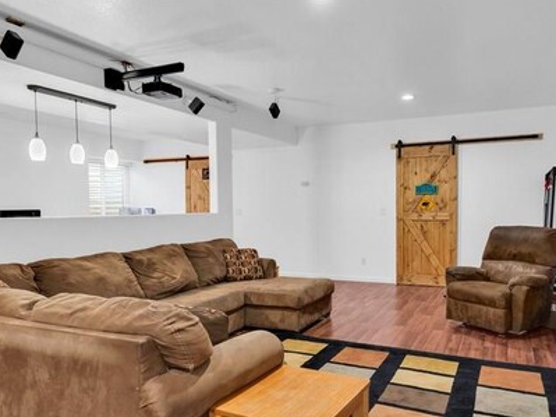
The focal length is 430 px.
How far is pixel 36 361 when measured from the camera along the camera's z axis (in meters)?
1.82

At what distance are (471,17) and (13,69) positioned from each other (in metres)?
3.53

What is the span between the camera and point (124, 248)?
4334 mm

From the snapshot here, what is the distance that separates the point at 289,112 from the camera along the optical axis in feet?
20.4

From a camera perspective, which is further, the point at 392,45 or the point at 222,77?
the point at 222,77

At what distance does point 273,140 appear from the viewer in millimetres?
7056

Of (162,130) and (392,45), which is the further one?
(162,130)

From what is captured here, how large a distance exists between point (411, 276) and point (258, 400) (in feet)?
17.6

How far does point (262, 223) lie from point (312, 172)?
4.58 feet

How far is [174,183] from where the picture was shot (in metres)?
8.73

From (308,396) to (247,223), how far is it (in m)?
6.42

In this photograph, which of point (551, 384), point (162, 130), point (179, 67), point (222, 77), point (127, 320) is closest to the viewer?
point (127, 320)

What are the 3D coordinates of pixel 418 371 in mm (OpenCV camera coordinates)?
(1076, 1235, 3221)

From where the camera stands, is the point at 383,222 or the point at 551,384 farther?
the point at 383,222

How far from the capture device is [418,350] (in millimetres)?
3682

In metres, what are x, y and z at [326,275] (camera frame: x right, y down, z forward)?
(0.86, 1.14, 7.38)

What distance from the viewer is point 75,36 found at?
3497mm

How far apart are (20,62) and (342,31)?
2435mm

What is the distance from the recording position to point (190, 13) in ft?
9.75

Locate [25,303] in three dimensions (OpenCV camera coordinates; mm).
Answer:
(-1065, 399, 1946)

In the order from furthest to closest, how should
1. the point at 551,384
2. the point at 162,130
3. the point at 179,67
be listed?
the point at 162,130
the point at 179,67
the point at 551,384

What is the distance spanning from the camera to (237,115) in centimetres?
579

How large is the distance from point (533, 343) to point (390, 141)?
3.75 meters
